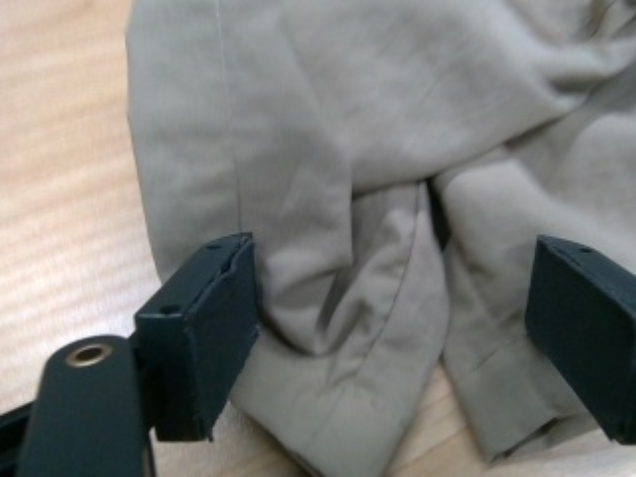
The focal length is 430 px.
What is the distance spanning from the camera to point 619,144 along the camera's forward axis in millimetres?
114

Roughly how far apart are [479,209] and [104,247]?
0.108m

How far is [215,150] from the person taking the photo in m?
0.091

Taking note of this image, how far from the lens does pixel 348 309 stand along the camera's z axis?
94 mm

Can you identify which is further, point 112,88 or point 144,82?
point 112,88

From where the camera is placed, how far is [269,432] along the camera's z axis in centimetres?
9.1

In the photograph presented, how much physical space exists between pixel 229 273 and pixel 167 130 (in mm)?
35

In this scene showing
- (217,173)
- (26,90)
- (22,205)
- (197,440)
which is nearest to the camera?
(197,440)

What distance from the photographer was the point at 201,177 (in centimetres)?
9.1

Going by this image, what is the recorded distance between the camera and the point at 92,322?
0.398 ft

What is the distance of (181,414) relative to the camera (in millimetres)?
69

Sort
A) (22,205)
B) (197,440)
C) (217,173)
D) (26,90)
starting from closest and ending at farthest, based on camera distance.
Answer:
(197,440) → (217,173) → (22,205) → (26,90)

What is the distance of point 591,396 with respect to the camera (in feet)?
0.232

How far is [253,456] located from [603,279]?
7.8cm

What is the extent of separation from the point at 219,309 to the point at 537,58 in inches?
4.12

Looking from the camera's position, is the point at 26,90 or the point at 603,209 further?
the point at 26,90

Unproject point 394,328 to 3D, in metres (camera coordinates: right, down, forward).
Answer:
(0.017, 0.020, 0.092)

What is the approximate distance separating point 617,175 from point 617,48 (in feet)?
0.128

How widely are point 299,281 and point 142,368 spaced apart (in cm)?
3.7

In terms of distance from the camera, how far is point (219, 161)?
91 millimetres

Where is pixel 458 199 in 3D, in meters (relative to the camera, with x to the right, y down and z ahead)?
(0.034, -0.009, 0.103)

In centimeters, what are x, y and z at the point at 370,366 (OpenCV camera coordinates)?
(1.1, 2.7, 9.0)

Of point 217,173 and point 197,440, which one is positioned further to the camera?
point 217,173
